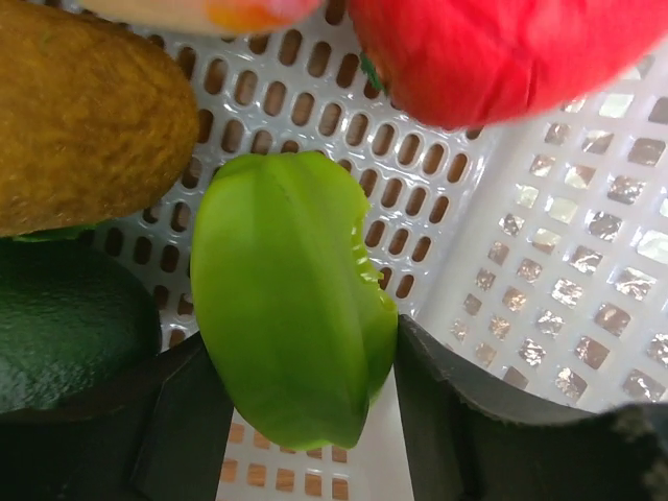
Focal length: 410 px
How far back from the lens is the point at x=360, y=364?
Close to 103 mm.
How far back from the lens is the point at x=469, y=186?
Close to 144 mm.
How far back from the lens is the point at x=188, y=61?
Close to 123 mm.
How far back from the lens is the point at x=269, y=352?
Close to 100 mm.
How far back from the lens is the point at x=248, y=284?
Close to 95 mm.
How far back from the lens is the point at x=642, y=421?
Close to 34 mm.
